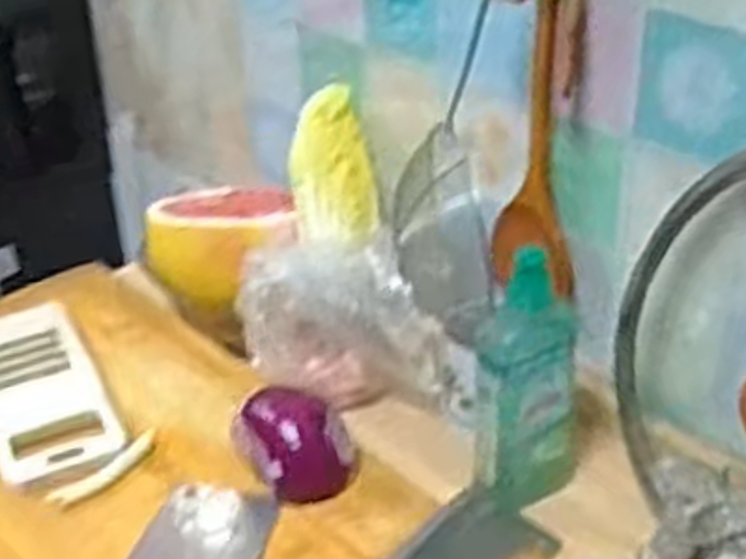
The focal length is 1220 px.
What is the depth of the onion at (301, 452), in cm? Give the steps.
Edge pixels: (258, 389), (334, 496)
Physical span ~ 10.5 cm
Span in pixels = sqrt((334 - 258)**2 + (496 - 389)**2) = 131 px
Depth = focal length * physical span / span in pixels = 1220 * 10.5 / 131 = 97.8 cm
